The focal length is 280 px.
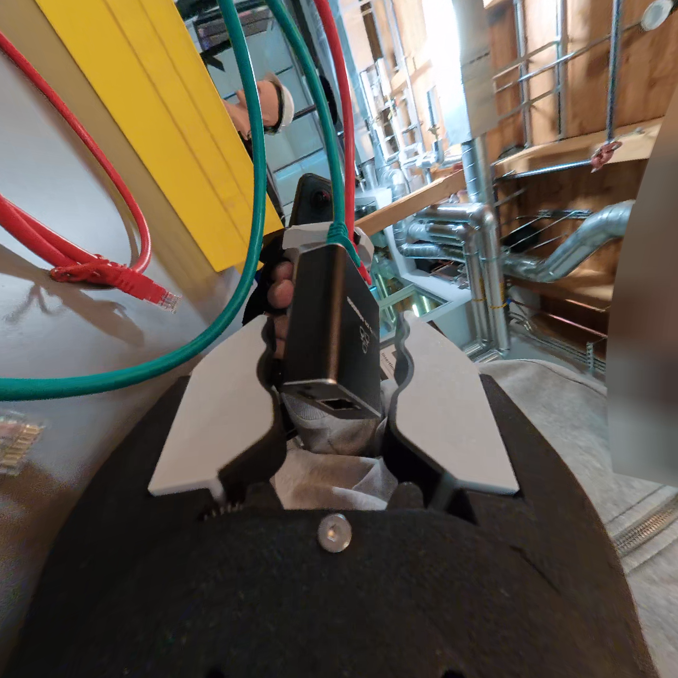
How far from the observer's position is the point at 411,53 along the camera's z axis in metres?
3.646

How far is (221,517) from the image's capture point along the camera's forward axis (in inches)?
2.05

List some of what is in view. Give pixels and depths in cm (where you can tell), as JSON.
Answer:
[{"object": "yellow bin", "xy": [147, 110], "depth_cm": 27.7}, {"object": "small black switch", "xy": [330, 322], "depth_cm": 10.7}, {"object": "red cord", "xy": [347, 110]}, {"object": "green cord", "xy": [256, 147]}]

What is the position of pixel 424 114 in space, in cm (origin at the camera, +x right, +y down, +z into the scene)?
(108.3, -283.7, 359.6)

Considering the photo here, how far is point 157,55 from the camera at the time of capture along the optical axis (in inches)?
10.23

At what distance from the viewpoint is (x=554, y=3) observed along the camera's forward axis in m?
2.130

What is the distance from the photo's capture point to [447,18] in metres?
2.016

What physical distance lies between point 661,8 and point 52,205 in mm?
2925

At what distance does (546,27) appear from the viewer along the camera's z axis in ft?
7.360

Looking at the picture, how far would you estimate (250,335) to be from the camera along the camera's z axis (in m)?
0.110

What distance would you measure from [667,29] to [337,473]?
3.137 metres

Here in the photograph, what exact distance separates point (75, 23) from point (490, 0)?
129.67 inches

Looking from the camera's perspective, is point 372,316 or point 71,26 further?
point 71,26

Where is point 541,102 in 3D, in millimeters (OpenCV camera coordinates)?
(1808, -2117, 2544)

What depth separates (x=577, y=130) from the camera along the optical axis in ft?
7.824

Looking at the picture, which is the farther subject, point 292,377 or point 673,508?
point 673,508

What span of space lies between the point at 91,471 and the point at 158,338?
89mm

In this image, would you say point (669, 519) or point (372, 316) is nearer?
point (372, 316)
